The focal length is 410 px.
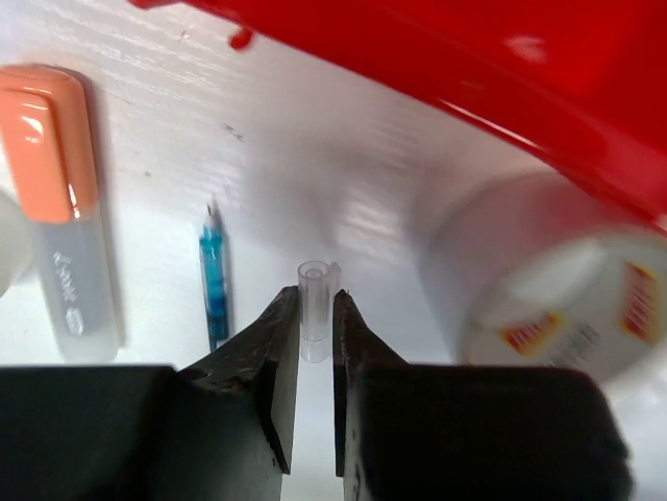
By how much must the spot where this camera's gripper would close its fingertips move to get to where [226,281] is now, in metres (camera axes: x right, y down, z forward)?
(-0.038, -0.006, 0.020)

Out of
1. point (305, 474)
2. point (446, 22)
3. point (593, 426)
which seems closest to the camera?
point (593, 426)

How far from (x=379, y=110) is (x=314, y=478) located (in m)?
0.23

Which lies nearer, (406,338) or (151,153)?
(151,153)

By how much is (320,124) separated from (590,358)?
14.5 centimetres

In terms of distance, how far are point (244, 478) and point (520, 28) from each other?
0.462 feet

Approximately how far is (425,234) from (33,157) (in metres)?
0.14

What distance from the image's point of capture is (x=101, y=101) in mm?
128

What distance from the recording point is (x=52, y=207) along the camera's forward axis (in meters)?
0.13

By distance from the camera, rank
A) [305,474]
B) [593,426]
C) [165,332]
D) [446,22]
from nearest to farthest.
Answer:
[593,426] → [446,22] → [165,332] → [305,474]

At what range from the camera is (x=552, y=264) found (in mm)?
176

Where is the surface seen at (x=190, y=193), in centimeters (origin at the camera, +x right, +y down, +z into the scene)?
(-5.2, -2.2, 14.7)

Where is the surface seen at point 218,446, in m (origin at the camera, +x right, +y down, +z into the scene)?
(-0.016, 0.026, 0.055)

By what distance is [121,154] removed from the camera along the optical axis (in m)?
0.14

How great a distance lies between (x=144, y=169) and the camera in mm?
141

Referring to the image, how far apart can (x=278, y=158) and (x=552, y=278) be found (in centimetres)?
13.0

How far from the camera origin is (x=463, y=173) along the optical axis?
15.2 centimetres

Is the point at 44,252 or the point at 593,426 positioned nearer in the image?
the point at 593,426

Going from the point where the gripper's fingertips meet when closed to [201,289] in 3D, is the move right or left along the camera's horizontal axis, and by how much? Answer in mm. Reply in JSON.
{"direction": "left", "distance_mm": 49}

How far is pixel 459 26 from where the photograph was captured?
0.404ft

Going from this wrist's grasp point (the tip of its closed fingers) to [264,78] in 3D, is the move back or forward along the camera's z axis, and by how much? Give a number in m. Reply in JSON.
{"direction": "back", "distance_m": 0.021}

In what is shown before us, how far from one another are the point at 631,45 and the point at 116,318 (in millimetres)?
215

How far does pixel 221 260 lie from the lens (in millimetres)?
159

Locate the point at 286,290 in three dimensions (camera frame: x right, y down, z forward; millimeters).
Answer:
(-16, 12, 140)

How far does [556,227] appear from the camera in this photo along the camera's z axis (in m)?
0.12

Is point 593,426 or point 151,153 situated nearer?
point 593,426

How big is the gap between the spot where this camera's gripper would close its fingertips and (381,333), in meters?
0.06
